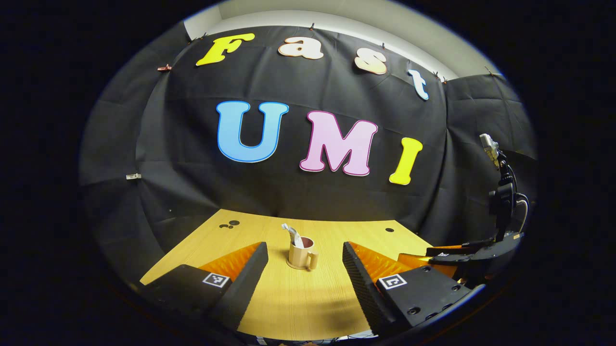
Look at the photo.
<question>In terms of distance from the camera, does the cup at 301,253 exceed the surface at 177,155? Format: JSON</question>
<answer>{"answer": false}</answer>
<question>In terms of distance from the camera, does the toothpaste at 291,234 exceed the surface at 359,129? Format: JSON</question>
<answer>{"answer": false}</answer>
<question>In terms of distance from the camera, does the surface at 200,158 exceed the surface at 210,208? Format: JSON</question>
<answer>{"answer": false}</answer>
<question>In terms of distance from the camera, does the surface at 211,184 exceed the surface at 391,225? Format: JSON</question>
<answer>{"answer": false}</answer>
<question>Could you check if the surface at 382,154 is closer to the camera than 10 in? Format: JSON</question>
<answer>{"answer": false}</answer>
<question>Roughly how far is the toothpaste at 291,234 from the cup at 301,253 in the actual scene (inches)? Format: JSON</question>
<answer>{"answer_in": 3.2}</answer>
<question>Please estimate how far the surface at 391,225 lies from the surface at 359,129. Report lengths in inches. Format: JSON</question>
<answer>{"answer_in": 26.2}</answer>
